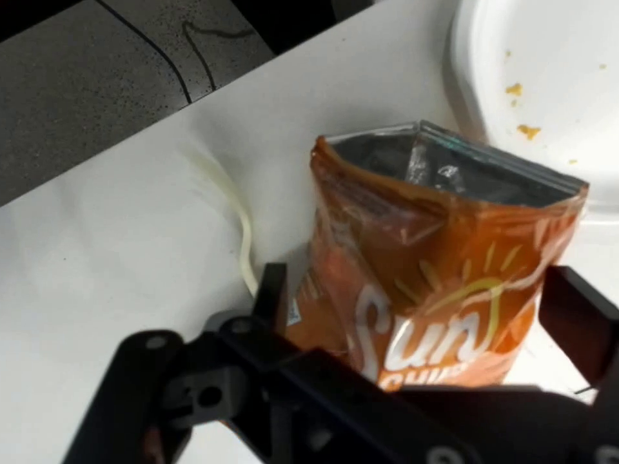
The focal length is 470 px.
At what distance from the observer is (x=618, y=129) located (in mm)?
202

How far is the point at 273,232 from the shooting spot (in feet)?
0.744

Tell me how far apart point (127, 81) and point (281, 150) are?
1.032 meters

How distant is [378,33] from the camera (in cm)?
21.0

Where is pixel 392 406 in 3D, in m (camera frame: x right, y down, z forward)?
(0.014, 0.030, 0.080)

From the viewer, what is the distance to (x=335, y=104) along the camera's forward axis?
0.216 metres

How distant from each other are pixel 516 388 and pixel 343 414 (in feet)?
0.133

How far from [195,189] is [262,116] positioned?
0.155ft

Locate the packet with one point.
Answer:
[423,257]

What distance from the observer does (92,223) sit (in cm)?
23.8

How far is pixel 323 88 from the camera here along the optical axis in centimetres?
21.6

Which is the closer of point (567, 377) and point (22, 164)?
point (567, 377)

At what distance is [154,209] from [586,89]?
0.204m

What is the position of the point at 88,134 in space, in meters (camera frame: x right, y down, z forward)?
(-0.529, -0.234, 1.153)

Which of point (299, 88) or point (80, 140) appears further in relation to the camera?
point (80, 140)

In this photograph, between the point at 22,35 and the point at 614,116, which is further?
the point at 22,35

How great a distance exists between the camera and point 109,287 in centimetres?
24.1

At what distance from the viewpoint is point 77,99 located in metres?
1.141
